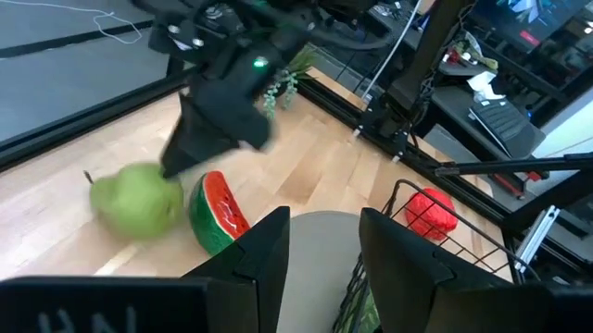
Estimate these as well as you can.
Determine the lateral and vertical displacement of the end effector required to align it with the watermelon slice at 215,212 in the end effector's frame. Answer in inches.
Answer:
Left 4.3 in, down 4.3 in.
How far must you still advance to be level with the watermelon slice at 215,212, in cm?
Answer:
21.4 cm.
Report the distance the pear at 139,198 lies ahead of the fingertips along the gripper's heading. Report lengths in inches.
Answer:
6.7 in.
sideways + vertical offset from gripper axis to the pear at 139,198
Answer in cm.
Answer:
Left 16.9 cm, down 7.2 cm.
